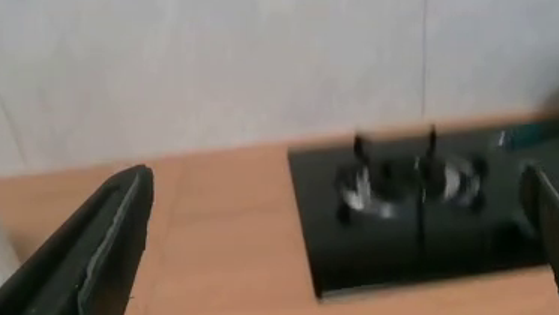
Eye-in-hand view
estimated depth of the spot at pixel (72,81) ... 87.7 cm.
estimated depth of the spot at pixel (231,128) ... 94.0 cm.
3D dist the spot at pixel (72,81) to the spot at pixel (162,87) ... 15.2 cm.
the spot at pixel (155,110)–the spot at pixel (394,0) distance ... 46.8 cm.
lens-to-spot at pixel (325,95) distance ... 92.5 cm.
